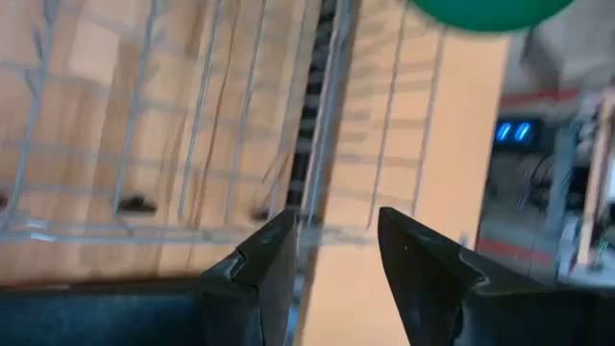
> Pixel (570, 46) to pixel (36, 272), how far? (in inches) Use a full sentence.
The estimated distance from pixel (36, 272) to pixel (570, 46) is 201.6 inches.
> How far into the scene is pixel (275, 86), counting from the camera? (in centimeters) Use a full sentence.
The estimated depth of pixel (275, 86) from the camera is 48.5 centimeters.
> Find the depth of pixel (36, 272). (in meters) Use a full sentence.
The camera sees pixel (36, 272) at a depth of 0.322 meters.
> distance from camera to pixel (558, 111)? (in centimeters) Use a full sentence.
Seen from the camera, pixel (558, 111) lies at a depth of 254.6 centimeters.
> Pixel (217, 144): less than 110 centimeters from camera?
yep
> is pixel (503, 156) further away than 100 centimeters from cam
yep
